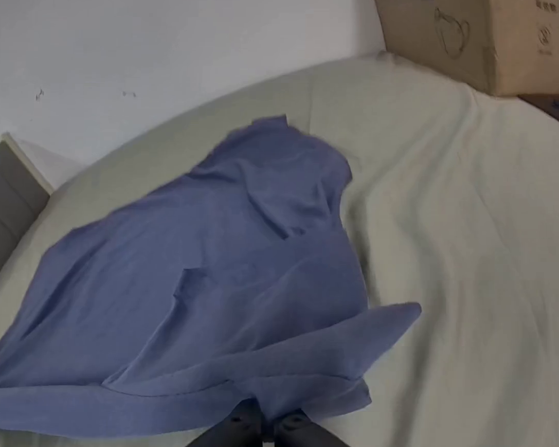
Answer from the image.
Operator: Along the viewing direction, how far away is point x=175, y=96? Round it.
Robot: 99 cm.
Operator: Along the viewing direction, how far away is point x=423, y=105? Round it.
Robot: 47 cm.
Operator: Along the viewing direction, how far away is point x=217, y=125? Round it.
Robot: 71 cm.
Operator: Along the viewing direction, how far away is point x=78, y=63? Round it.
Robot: 83 cm.
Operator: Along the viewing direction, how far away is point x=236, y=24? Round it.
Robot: 86 cm.
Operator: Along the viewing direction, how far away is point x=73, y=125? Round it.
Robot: 97 cm.
